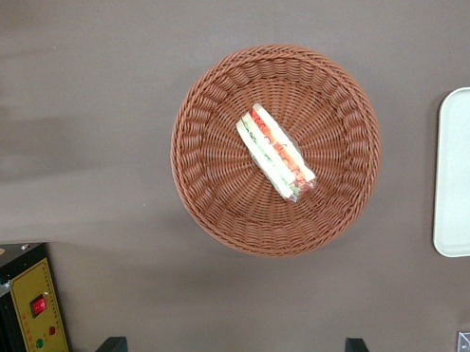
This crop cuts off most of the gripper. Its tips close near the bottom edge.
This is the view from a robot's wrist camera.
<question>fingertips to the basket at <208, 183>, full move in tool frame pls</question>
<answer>Move the gripper 2.9 inches to the left, 1.9 inches up and 16.5 inches forward.</answer>
